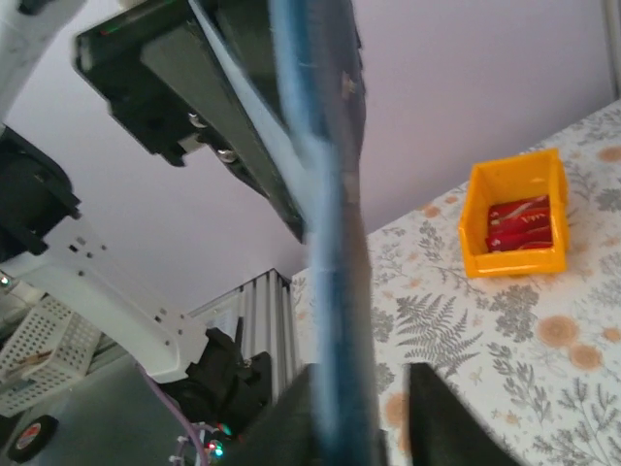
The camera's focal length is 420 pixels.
Q1. Teleop here, how wide is the orange bin so I can set the jaws? A rough figure will do.
A1. 12 cm

